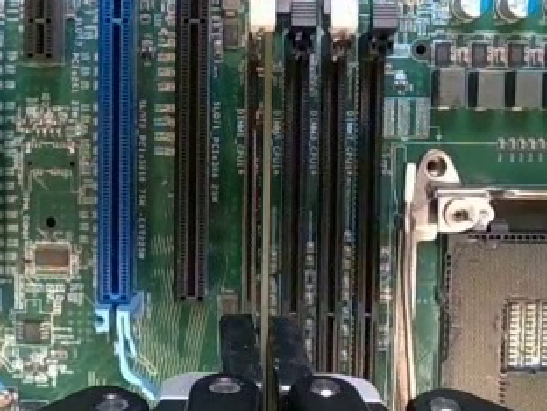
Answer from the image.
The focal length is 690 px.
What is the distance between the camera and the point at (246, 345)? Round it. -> 14 centimeters
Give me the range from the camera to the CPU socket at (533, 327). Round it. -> 20 centimeters
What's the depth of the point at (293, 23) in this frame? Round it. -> 17 centimeters
